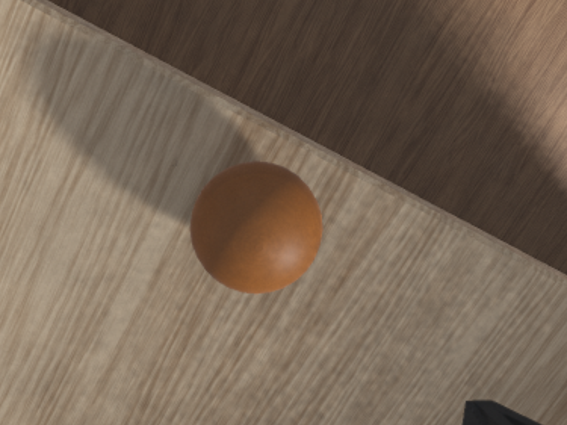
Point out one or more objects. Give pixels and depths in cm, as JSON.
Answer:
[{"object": "ball", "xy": [256, 227], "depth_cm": 16.8}]

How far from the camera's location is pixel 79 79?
192 millimetres

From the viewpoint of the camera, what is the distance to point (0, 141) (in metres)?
0.194

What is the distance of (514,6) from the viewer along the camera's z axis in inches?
31.74

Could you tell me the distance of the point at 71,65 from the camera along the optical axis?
19.1 centimetres

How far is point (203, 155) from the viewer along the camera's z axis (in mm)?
201

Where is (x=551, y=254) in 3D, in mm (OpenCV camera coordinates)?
(363, 59, 894)

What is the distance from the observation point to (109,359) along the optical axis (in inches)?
8.53

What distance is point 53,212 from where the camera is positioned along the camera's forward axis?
0.202 metres

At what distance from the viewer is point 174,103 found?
0.645ft
